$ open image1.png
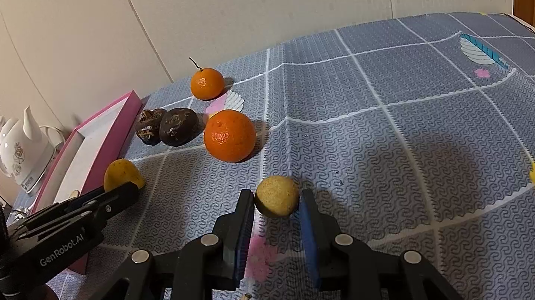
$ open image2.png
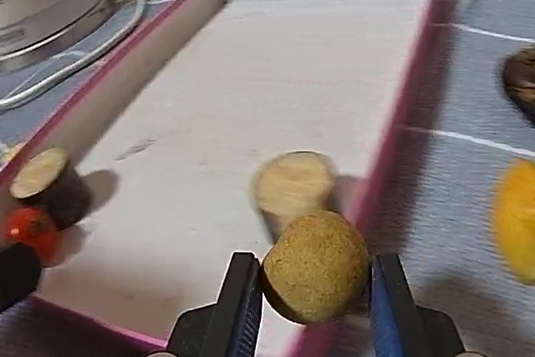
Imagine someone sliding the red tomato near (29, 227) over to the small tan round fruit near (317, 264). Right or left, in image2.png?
right
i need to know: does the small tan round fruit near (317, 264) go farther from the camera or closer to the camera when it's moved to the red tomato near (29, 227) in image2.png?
farther
